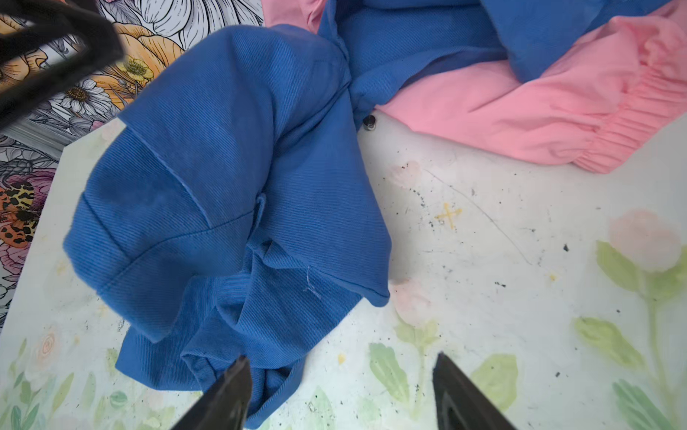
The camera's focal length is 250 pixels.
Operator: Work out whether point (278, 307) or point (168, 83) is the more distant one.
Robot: Point (278, 307) is deeper.
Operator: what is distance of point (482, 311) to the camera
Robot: Approximately 22 centimeters.
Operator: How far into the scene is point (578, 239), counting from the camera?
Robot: I'd estimate 21 centimeters.
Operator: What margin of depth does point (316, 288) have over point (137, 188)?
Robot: By about 11 centimeters.
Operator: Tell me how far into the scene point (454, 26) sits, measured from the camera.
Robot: The depth is 25 centimeters.
